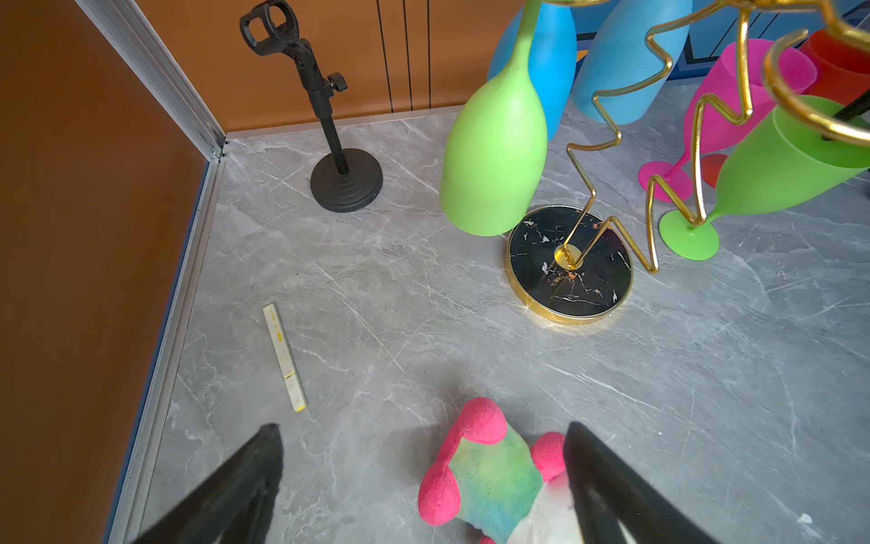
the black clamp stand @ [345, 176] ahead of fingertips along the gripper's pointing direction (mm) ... 410
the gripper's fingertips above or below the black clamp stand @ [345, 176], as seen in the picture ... below
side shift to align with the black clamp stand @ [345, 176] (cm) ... left: 11.3
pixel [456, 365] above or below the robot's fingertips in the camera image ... above
